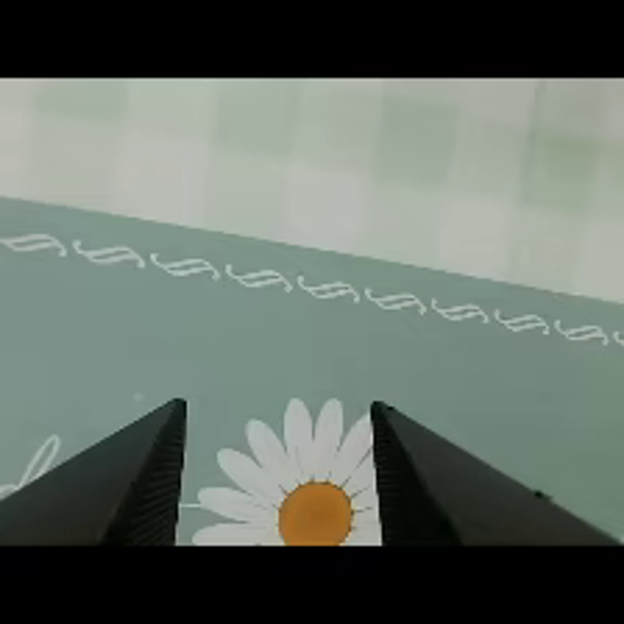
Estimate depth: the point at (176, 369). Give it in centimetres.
31.5 centimetres or so.
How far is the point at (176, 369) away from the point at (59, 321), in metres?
0.057 metres
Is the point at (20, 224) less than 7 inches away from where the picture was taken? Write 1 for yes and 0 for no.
0
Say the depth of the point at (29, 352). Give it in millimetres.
That's 302 millimetres.
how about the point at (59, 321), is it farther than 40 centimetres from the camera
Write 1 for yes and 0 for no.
0
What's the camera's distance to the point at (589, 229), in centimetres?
It's roughly 34.8 centimetres from the lens.
